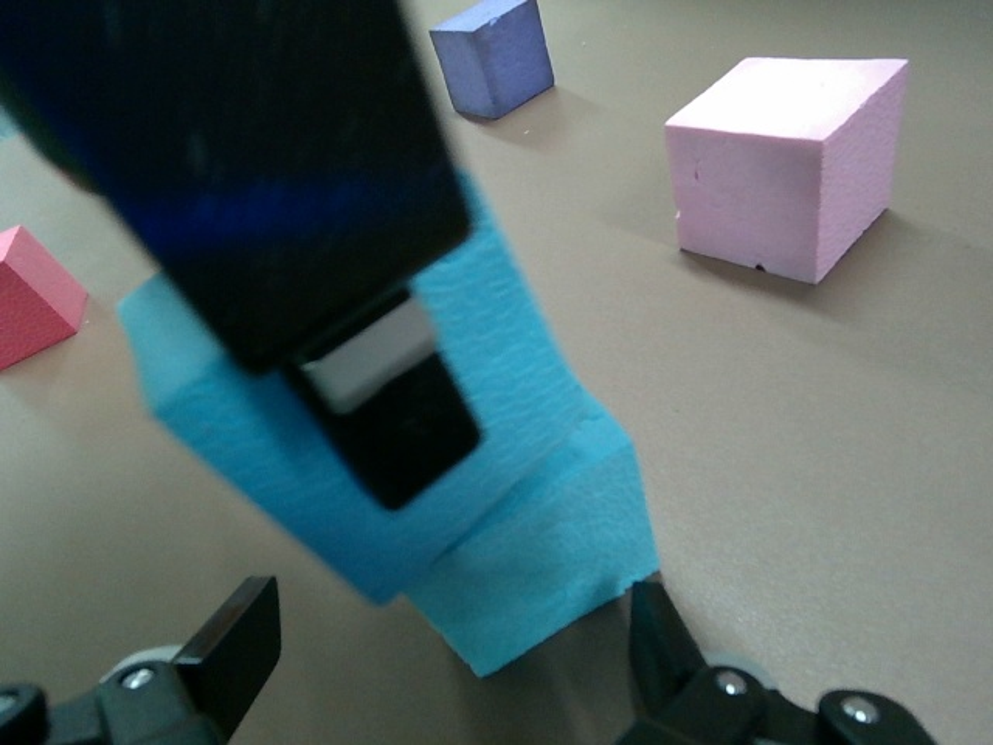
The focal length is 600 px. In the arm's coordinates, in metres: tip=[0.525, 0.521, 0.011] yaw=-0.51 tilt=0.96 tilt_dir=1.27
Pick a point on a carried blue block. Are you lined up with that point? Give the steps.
Carried blue block: pixel (567, 542)
Spot straight below the gripper: (488, 630)
Gap right in the picture ≈ 0.034 m
Gap up in the picture ≈ 0.002 m
Picture right, in the arm's axes = (cos(yaw), sin(yaw)) = (cos(-0.51), sin(-0.51)) = (0.873, -0.488)
Picture up, in the arm's axes = (-sin(yaw), cos(yaw)) = (0.488, 0.873)
Move = gap right × picture right + gap up × picture up = 0.034 × (0.873, -0.488) + 0.002 × (0.488, 0.873) = (0.031, -0.015) m
Goal = tip + move = (0.525, 0.521) + (0.031, -0.015) = (0.556, 0.506) m
Distance to move = √(0.031² + (-0.015)²) = 0.034 m
Lined up (within 0.02 m)? 0.034 ≥ 0.02, so no
